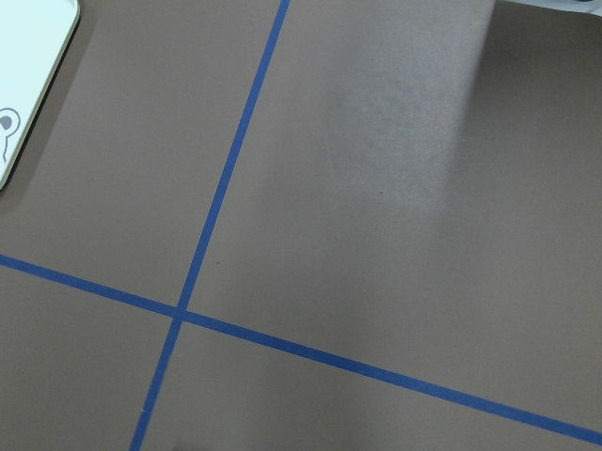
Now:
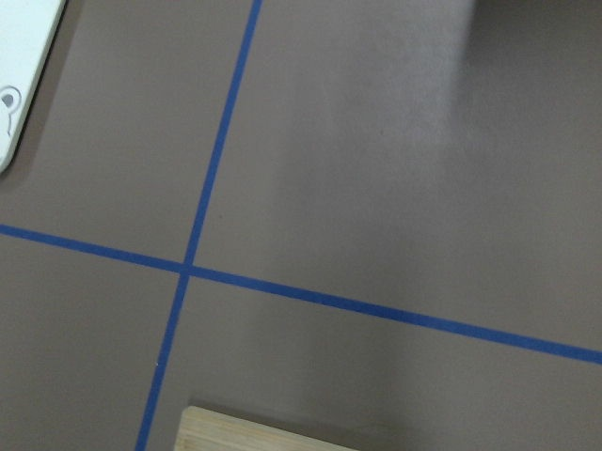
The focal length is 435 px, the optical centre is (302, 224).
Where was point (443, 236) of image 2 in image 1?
[434, 299]
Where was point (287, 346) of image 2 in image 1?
[276, 398]
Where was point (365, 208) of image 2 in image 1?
[361, 266]
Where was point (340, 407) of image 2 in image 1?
out of view
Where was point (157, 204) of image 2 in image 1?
[154, 245]
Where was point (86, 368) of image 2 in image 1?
[66, 409]
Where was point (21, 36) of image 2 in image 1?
[24, 60]
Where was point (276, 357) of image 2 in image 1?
[264, 409]
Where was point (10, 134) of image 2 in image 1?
[6, 158]
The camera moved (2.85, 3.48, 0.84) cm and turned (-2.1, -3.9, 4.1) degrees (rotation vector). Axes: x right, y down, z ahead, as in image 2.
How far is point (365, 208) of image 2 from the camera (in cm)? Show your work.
Same point in image 1: (361, 266)
Lens distortion: small
Corrected for the turn = (361, 266) rotated by (2.1, 3.9, -4.1) degrees = (394, 245)
Parallax in y = 245 - 208 = 37 px
Pixels from centre = 245 - 224 = 21 px
Depth = (focal length × move down - pixels from centre × move ahead) / parallax = (435 × 3.48 - 21 × 0.84) / 37 = (1513.8 - 17.64) / 37 = 1496.16 / 37 = 40.4 cm
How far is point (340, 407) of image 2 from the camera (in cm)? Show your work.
Same point in image 1: out of view, so can't triangulate
Estimated depth ≈ 37.9 cm
